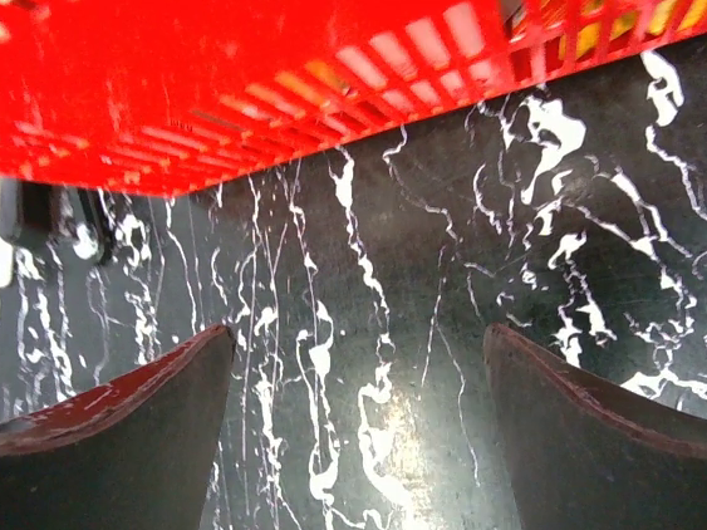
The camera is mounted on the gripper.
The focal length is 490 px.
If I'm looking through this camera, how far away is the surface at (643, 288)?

236 millimeters

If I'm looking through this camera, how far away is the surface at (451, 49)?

204 millimeters

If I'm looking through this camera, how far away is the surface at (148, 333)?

374 millimeters

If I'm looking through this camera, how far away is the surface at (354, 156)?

313 millimeters

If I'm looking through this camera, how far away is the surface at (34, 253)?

442 millimeters

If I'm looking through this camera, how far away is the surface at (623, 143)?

247 millimeters

